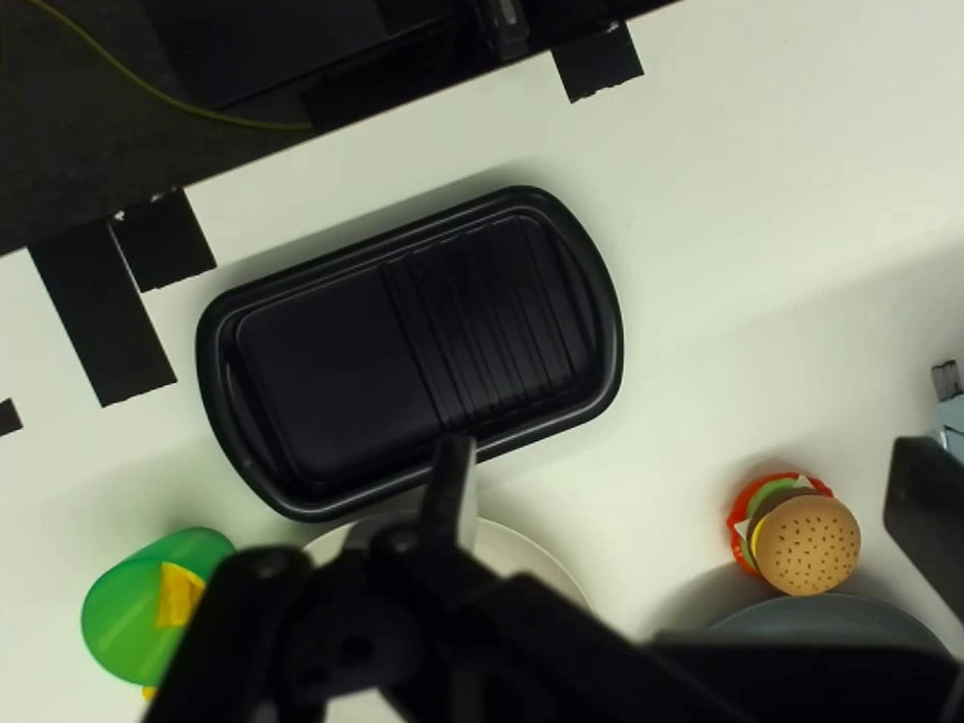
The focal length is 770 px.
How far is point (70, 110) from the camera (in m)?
1.200
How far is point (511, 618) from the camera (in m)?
0.091
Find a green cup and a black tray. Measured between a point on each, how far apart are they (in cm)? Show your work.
Green cup: pixel (114, 613), depth ≈ 46.3 cm
Black tray: pixel (412, 353), depth ≈ 48.9 cm
Gap across the image ≈ 23.7 cm
Depth gap = 48.9 - 46.3 = 2.6 cm
Total distance = sqrt(gap across the image^2 + depth gap^2) = sqrt(23.7^2 + 2.6^2) = 23.8 cm
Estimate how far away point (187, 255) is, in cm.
47.1
